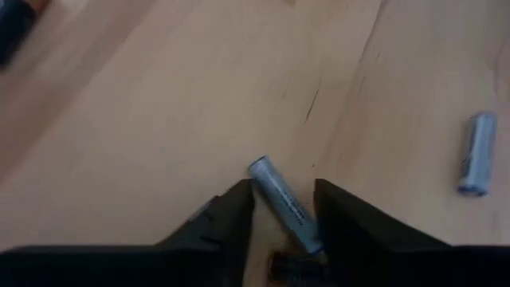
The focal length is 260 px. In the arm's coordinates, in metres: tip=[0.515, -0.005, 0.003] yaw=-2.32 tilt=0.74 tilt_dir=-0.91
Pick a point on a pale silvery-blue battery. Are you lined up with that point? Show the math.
Pale silvery-blue battery: at (283, 202)
Going straight down, the gripper lands at: (280, 190)
Offset right in the picture ≈ -0.002 m
Offset up in the picture ≈ -0.008 m
Picture right, in the arm's axes = (cos(yaw), sin(yaw)) = (cos(-2.32), sin(-2.32)) = (-0.681, -0.732)
Picture up, in the arm's axes = (-sin(yaw), cos(yaw)) = (0.732, -0.681)
Move = offset right · picture right + offset up · picture up = -0.002 · (-0.681, -0.732) + (-0.008) · (0.732, -0.681) = (-0.004, 0.007) m
New position = tip + move = (0.515, -0.005) + (-0.004, 0.007) = (0.511, 0.002) m
Length of the move = √((-0.004)² + 0.007²) = 0.008 m
Lined up (within 0.02 m)? 0.008 < 0.02, so yes
